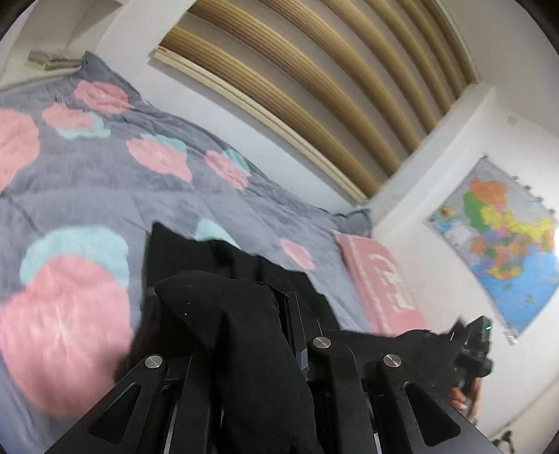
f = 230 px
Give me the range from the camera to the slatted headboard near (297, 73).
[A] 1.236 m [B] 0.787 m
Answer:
B
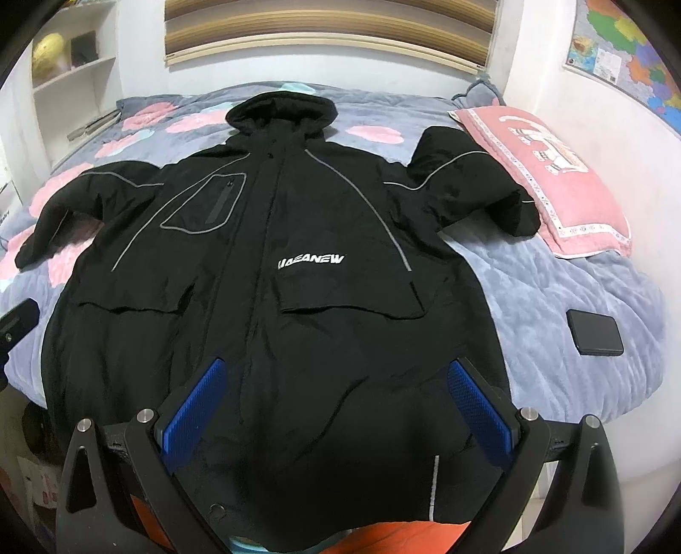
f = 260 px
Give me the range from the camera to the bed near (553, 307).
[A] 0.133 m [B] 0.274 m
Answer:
B
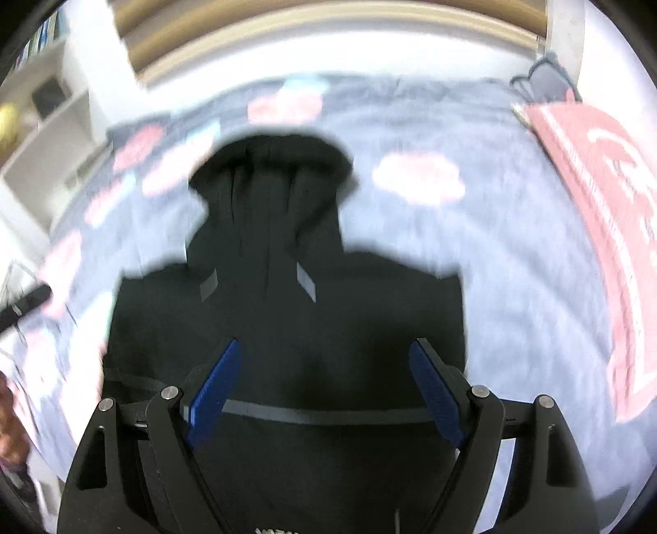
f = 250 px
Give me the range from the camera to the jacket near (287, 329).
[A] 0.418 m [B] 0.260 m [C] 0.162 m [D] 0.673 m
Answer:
B
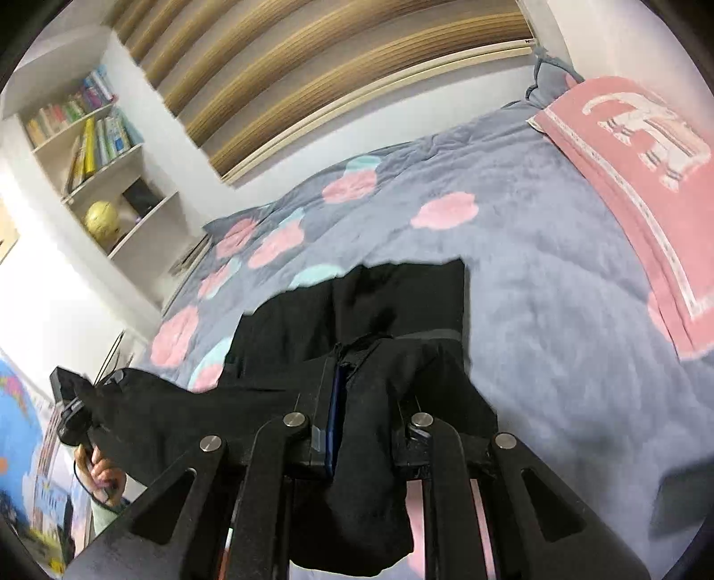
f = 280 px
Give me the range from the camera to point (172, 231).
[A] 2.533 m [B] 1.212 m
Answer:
B
